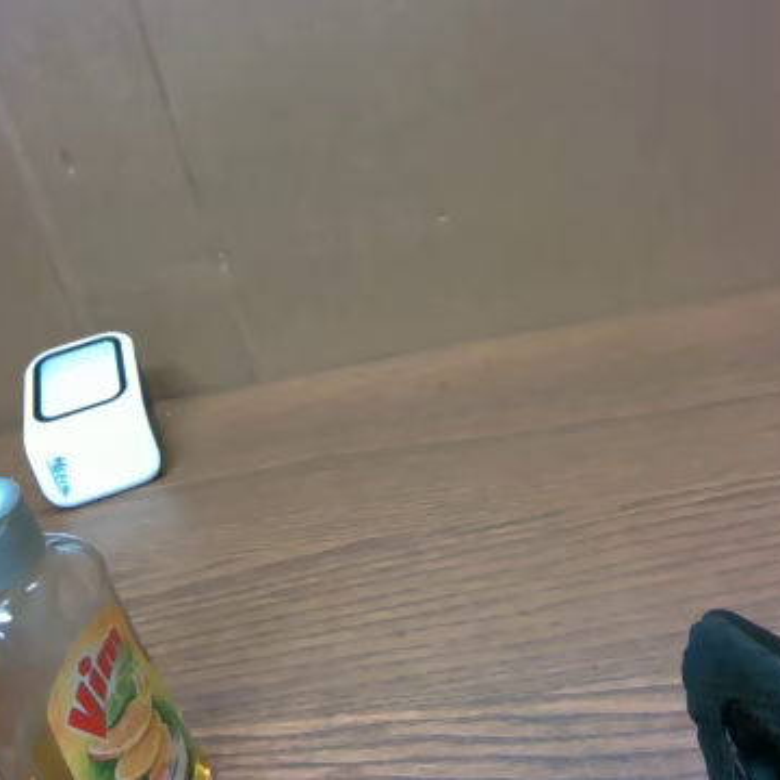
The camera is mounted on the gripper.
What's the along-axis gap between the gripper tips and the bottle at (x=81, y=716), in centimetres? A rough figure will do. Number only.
9

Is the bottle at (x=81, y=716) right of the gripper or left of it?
left

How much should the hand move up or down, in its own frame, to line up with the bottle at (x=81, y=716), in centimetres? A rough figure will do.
12 down

